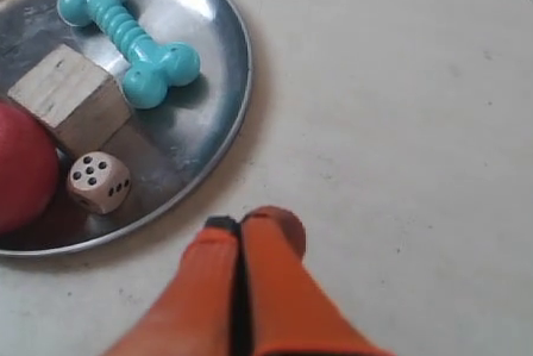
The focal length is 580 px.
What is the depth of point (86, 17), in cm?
45.6
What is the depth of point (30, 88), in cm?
37.4
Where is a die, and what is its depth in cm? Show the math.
Position in the image: (98, 178)
Endpoints: (73, 166), (124, 197)
Size in the image = sqrt((124 - 73)^2 + (197 - 166)^2) = 60 px
Real size ≈ 3.6 cm
Depth = focal length * real size / size in the image = 580 * 3.6 / 60 = 34.8 cm
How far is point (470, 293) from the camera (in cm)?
31.9
